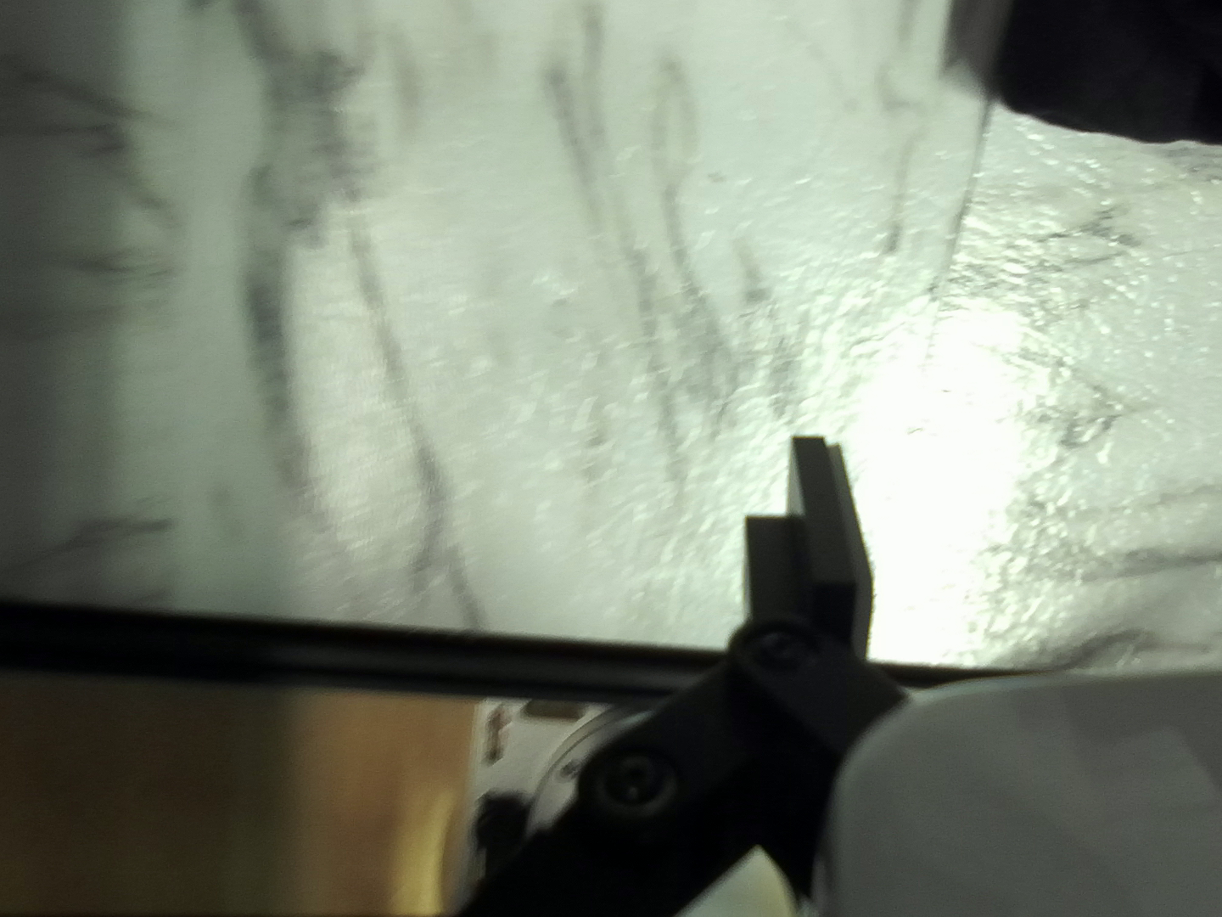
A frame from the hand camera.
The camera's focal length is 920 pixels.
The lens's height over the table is 15 inches.
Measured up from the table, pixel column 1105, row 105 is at 2 inches.
